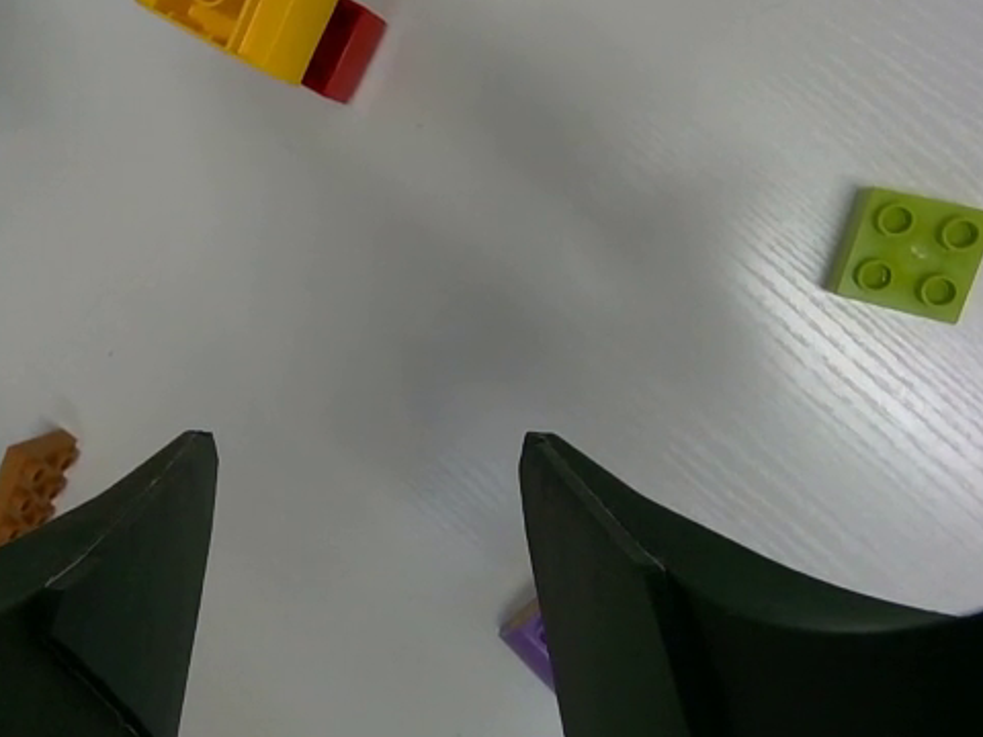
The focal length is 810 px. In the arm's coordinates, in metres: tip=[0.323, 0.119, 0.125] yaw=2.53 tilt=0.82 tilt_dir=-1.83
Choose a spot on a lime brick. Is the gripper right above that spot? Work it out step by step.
Lime brick: pixel (914, 244)
Going straight down, the gripper lands at: (510, 361)
Offset right in the picture ≈ 0.116 m
Offset up in the picture ≈ 0.040 m
Picture right, in the arm's axes = (cos(yaw), sin(yaw)) = (cos(2.53), sin(2.53)) = (-0.819, 0.574)
Picture up, in the arm's axes = (-sin(yaw), cos(yaw)) = (-0.574, -0.819)
Move = offset right × picture right + offset up × picture up = 0.116 × (-0.819, 0.574) + 0.040 × (-0.574, -0.819) = (-0.118, 0.034) m
Target = tip + move = (0.323, 0.119) + (-0.118, 0.034) = (0.205, 0.153) m
Length of the move = √((-0.118)² + 0.034²) = 0.123 m
Lined up (within 0.02 m)? 0.123 ≥ 0.02, so no
